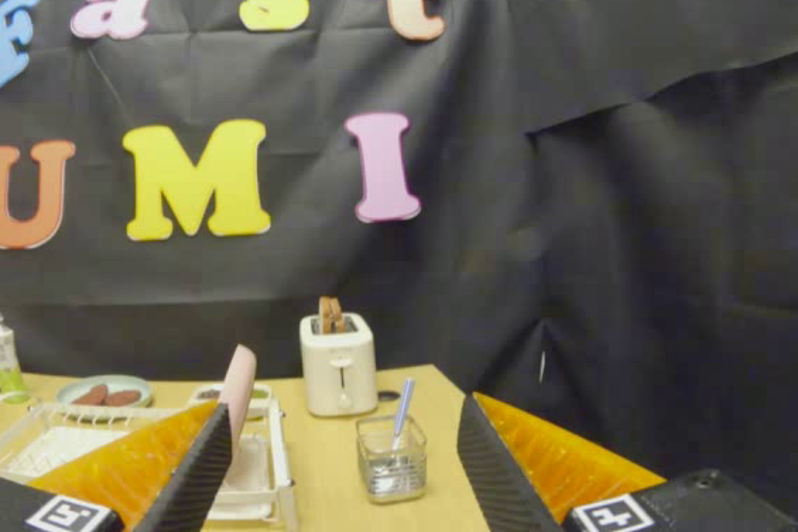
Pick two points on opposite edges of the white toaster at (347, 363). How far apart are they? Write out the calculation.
Physical size ≈ 12.1 cm
Edges: (302, 366), (373, 362)
Size in pixels = √((373 - 302)² + (366 - 362)²) = 71 px
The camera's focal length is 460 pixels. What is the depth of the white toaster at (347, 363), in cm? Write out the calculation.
Depth = focal length · physical size / size in pixels = 460 · 12.1 / 71 = 78.4 cm
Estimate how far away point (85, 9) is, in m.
0.972
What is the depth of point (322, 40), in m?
1.124
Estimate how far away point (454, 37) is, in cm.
116.6
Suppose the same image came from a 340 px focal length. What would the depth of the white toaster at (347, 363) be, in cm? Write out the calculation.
Depth = focal length · physical size / size in pixels = 340 · 12.1 / 71 = 57.9 cm
